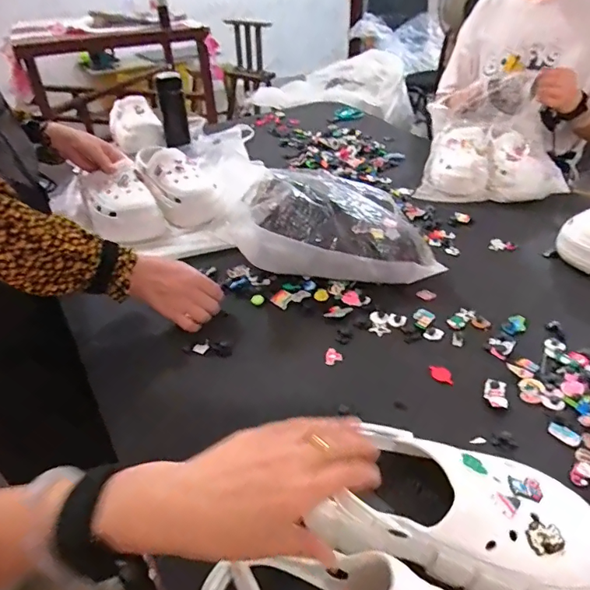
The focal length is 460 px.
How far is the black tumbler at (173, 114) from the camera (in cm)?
108.4
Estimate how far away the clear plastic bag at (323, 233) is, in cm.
76.0
